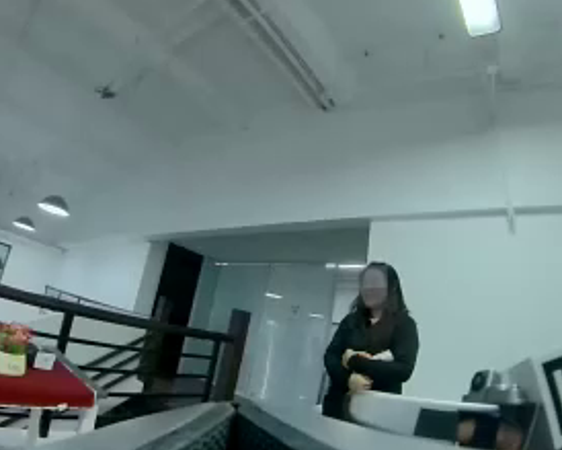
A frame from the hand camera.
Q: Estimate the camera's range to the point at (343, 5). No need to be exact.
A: Roughly 88 inches from the viewpoint.
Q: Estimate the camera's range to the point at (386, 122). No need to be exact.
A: Roughly 116 inches from the viewpoint.
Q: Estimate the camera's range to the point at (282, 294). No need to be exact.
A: Roughly 209 inches from the viewpoint.
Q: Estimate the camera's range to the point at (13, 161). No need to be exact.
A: Roughly 208 inches from the viewpoint.
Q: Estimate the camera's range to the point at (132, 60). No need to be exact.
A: Roughly 123 inches from the viewpoint.
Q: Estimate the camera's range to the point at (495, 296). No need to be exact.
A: Roughly 77 inches from the viewpoint.
